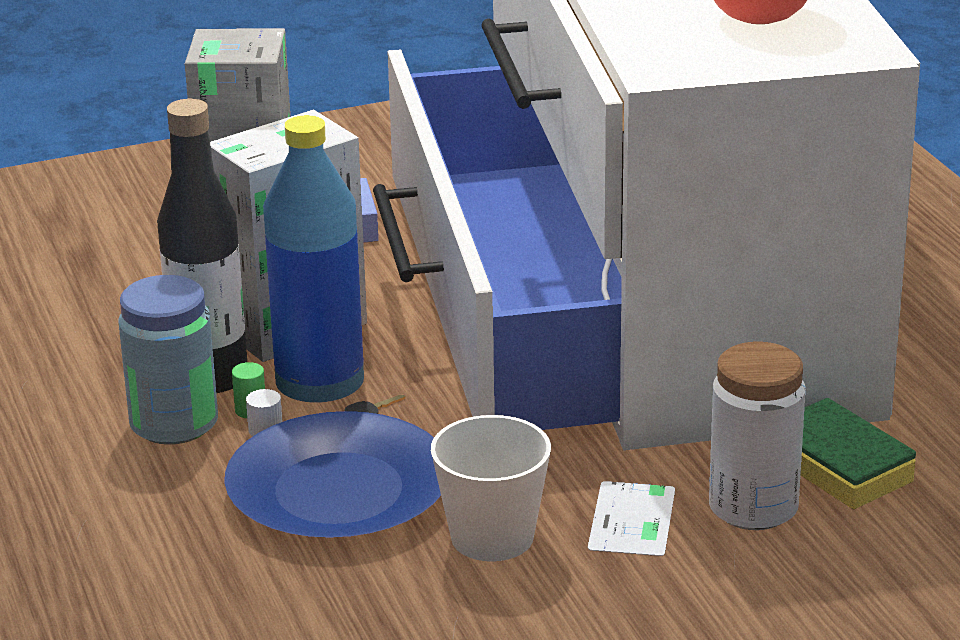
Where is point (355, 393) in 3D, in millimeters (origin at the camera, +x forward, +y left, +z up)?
(1874, 96, -57)

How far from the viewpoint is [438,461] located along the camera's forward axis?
1.653 m

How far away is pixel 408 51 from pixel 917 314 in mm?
2847

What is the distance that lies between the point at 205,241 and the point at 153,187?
39.0 cm

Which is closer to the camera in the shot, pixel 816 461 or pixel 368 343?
pixel 816 461

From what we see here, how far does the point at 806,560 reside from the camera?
65.93 inches

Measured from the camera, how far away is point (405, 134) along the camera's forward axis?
203.9 cm

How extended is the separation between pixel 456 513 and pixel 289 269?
0.257m

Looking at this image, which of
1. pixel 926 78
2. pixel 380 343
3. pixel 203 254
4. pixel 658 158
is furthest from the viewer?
pixel 926 78

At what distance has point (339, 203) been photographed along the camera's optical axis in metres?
1.796

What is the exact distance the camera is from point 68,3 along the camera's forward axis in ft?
16.269

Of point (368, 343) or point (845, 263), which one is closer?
point (845, 263)

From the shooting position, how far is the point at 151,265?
2.058 metres

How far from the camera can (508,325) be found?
1.751 meters

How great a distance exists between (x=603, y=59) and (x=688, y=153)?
9.9 centimetres

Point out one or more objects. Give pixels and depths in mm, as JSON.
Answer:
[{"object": "plate", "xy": [334, 474], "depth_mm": 1770}]

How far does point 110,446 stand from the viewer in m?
1.815

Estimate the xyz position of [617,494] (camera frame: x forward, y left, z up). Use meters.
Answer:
(1.747, -0.099, -0.126)
